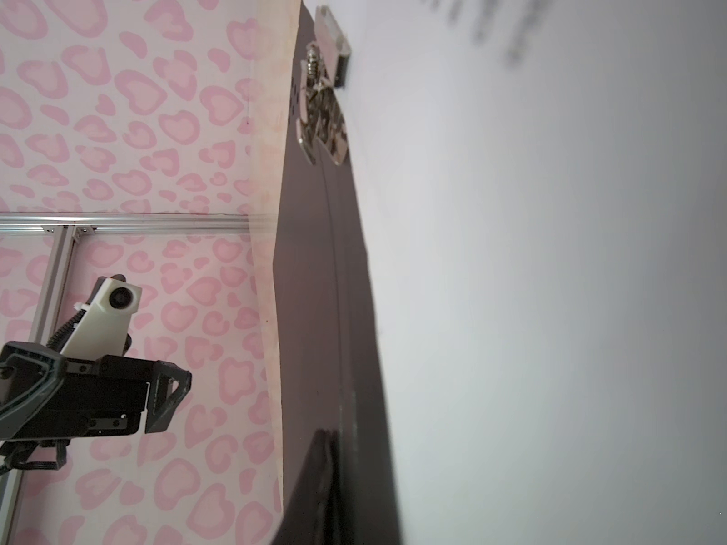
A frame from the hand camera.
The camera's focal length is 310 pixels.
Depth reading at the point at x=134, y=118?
51.9 centimetres
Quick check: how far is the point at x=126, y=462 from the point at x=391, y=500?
60.4 centimetres
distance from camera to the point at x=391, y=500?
11.5 centimetres
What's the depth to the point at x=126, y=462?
48.6 centimetres
